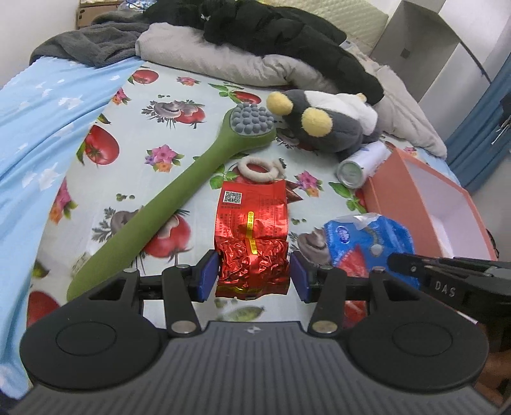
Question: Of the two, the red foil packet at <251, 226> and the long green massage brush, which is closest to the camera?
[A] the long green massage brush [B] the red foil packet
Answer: B

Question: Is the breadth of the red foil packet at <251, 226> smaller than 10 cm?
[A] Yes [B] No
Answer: A

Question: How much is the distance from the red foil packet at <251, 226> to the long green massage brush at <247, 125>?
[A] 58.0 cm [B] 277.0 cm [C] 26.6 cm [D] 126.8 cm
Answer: C

